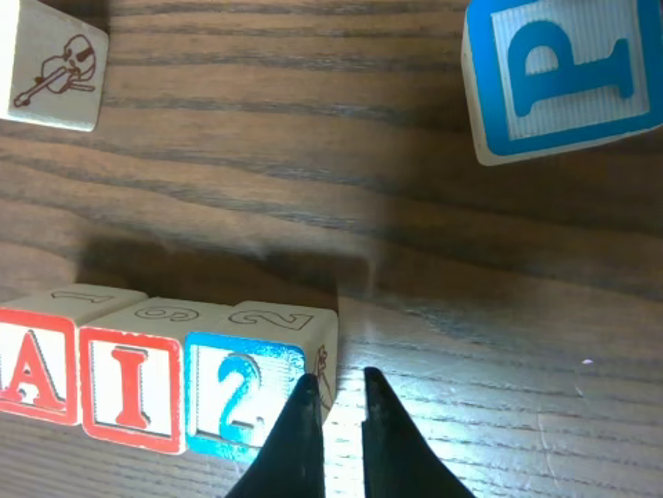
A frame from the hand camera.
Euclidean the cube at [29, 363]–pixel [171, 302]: 1.5 in
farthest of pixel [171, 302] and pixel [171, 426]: pixel [171, 302]
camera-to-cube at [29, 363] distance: 4.5 in
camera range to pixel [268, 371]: 3.8 in
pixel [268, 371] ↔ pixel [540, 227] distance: 2.9 in
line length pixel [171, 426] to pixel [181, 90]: 3.6 in
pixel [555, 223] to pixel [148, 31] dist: 4.8 in
